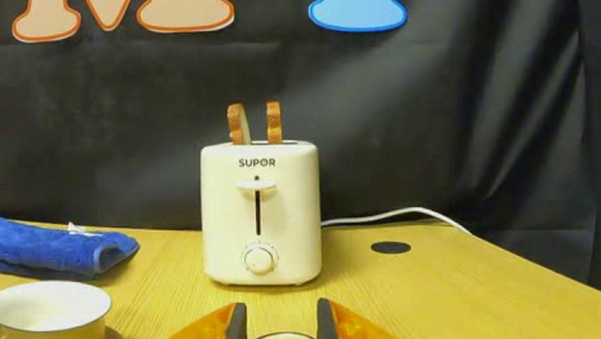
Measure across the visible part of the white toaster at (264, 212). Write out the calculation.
Actual size ≈ 12.8 cm
Opposite edges: (202, 215), (320, 211)
Apparent size = √((320 − 202)² + (215 − 211)²) = 118 px
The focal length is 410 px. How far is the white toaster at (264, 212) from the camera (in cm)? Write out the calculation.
Distance = focal length × actual size / apparent size = 410 × 12.8 / 118 = 44.5 cm
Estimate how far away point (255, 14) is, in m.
0.677
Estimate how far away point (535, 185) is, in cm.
67.0
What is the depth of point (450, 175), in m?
0.686
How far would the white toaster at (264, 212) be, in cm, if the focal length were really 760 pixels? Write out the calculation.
Distance = focal length × actual size / apparent size = 760 × 12.8 / 118 = 82.4 cm
